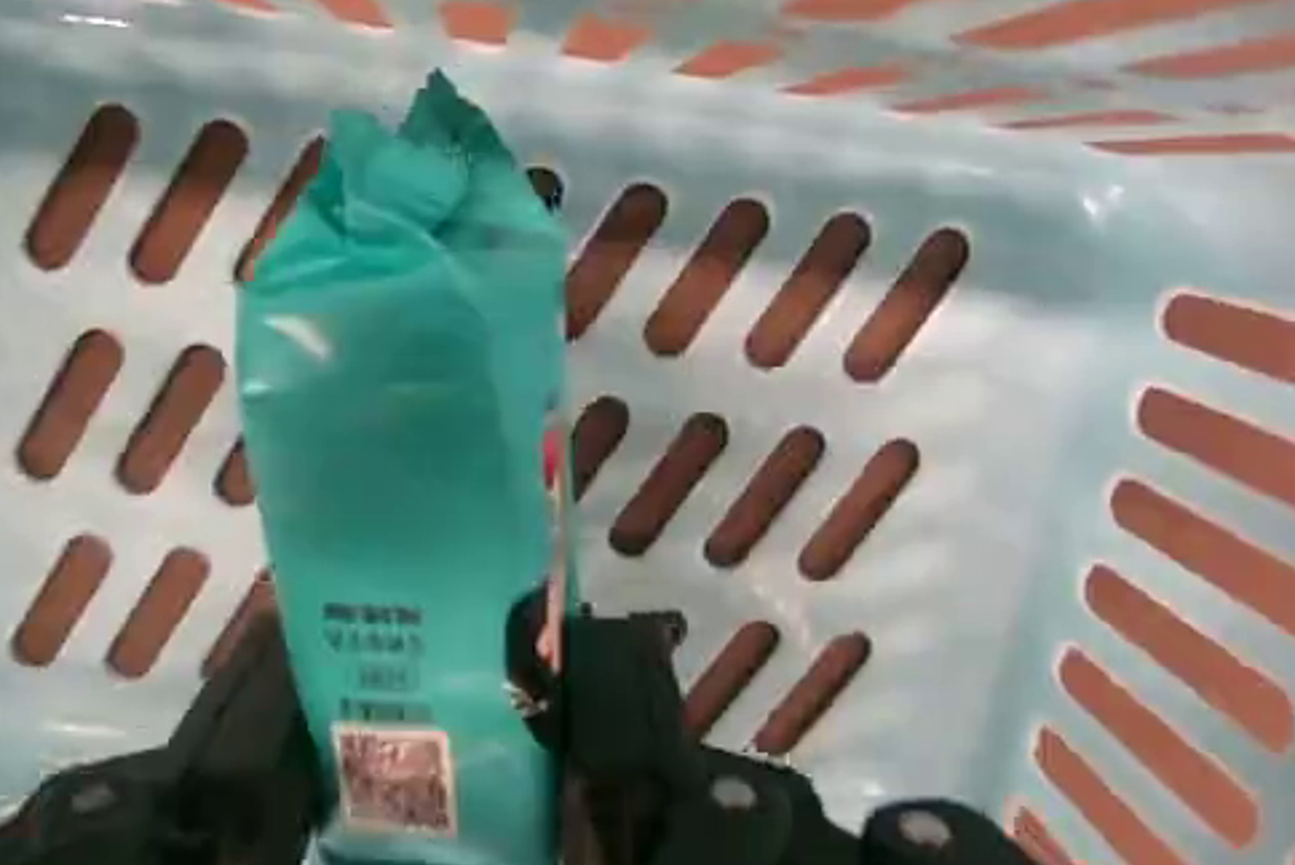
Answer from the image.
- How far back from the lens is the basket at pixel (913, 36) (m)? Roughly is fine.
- about 0.12 m
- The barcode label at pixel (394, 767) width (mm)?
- about 12 mm
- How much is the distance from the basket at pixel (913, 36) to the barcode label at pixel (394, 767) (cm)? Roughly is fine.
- about 10 cm
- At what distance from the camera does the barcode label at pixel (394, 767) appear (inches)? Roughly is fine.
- about 4 in
